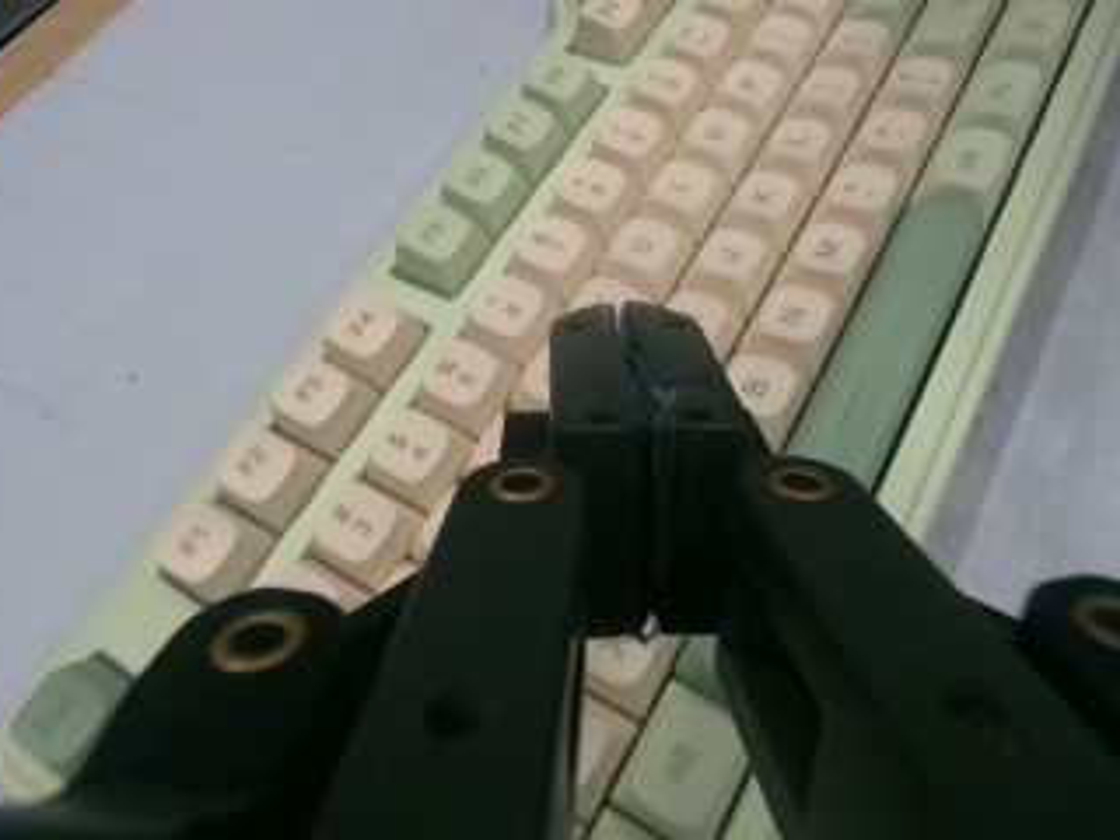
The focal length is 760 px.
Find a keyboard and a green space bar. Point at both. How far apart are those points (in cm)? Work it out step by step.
Keyboard: at (785, 166), depth ≈ 17.9 cm
Green space bar: at (862, 397), depth ≈ 14.7 cm
Offset in the image plane ≈ 5.6 cm
Depth offset = 17.9 - 14.7 = 3.2 cm
Distance = √(offset in the image plane² + depth offset²) = √(5.6² + 3.2²) = 6.4 cm
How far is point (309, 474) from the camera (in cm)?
16.0
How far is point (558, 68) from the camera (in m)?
0.198
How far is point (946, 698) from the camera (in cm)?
5.3
